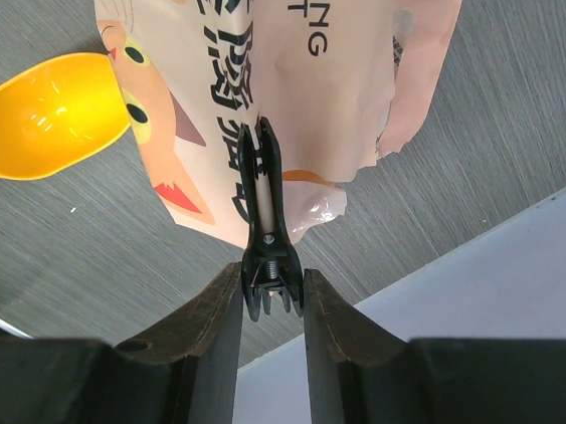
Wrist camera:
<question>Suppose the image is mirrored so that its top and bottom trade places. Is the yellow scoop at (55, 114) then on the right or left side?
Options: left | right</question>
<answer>left</answer>
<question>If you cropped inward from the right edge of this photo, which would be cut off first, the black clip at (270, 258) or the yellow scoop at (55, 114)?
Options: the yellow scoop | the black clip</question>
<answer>the black clip</answer>
